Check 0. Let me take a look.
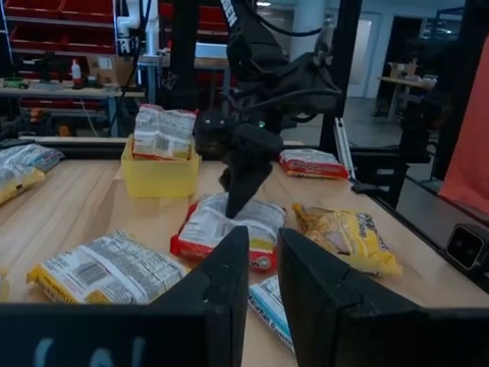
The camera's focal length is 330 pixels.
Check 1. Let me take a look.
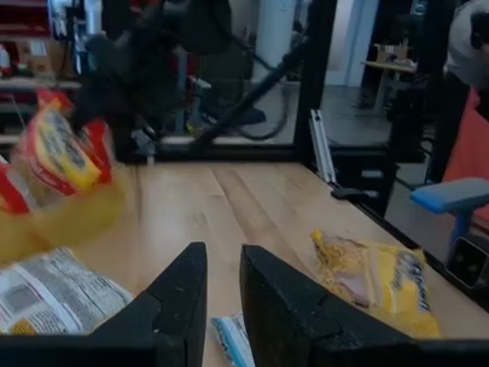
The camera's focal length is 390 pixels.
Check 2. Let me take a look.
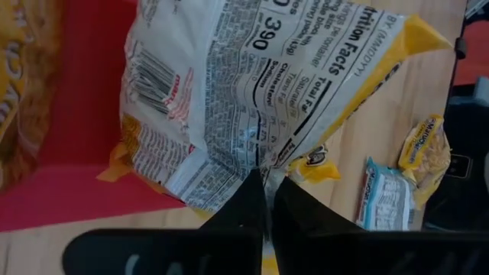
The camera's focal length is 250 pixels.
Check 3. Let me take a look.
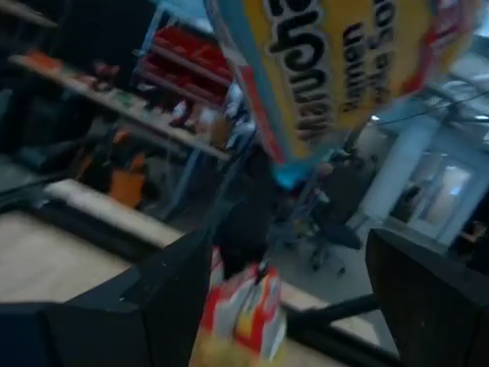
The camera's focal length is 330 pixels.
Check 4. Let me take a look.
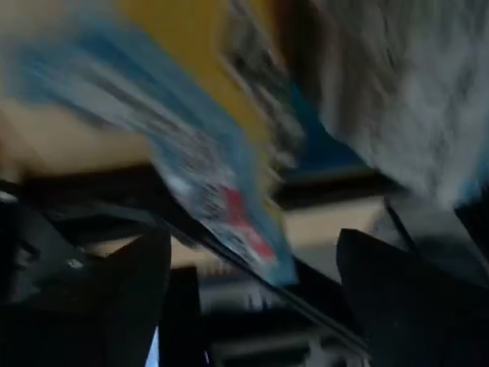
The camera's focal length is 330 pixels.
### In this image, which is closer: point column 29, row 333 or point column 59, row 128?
point column 29, row 333

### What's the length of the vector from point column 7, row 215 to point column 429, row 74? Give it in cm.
24.8

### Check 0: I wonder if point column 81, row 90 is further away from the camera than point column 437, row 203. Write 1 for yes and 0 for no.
0

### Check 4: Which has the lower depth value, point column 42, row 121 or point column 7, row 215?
point column 42, row 121

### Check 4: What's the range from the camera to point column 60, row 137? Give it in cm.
19.6

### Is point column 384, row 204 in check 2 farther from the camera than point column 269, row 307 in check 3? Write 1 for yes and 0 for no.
0

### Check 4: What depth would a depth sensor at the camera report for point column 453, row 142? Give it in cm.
10.1

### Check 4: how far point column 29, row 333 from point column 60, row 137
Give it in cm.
18.6

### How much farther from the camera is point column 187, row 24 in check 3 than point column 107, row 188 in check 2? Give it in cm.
356.5

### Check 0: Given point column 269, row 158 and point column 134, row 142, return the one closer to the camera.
point column 269, row 158

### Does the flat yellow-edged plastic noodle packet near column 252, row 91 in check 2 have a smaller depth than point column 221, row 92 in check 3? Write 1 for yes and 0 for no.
1

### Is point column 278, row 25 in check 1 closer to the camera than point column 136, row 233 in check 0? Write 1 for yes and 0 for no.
0

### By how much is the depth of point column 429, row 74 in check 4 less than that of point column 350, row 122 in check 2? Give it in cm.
21.8

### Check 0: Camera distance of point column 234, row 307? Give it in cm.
6.1

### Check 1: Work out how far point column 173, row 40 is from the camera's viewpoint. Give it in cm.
45.0

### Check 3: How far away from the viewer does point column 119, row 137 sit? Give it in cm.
217.1

